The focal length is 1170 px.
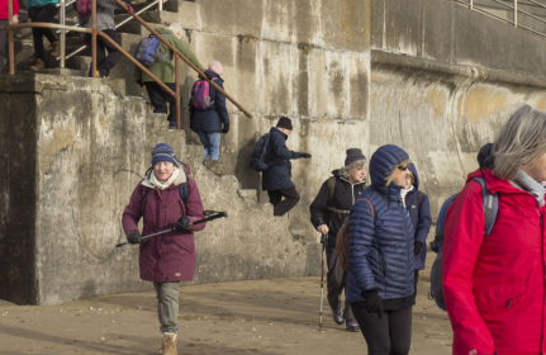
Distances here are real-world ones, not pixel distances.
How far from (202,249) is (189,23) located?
2.60m

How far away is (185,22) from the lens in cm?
1309

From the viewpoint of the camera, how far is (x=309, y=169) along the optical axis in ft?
48.2

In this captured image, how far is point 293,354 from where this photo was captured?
343 inches

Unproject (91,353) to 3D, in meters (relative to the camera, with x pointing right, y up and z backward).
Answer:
(-1.29, -1.25, -8.48)

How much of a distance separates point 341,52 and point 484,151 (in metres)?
8.76

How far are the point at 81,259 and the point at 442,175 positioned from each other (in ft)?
27.8

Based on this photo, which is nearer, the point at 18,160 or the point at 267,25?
the point at 18,160

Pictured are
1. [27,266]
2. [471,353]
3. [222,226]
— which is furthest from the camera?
[222,226]

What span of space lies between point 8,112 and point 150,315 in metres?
2.25

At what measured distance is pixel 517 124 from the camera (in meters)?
4.11

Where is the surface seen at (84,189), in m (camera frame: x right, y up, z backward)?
(-1.73, -0.11, -10.88)

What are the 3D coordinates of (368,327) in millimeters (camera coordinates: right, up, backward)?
(521, -821, -6447)

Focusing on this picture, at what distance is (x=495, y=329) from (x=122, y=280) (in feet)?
25.0

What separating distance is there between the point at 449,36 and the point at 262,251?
21.4ft

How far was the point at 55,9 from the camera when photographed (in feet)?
40.6

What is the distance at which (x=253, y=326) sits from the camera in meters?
9.95

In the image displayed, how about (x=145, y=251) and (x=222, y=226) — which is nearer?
(x=145, y=251)

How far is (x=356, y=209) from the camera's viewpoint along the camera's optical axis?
6.51m

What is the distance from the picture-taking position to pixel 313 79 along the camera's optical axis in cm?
1485

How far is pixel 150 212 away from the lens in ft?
27.1

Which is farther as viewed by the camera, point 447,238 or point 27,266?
point 27,266

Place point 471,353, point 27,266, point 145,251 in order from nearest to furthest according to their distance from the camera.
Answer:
point 471,353 < point 145,251 < point 27,266
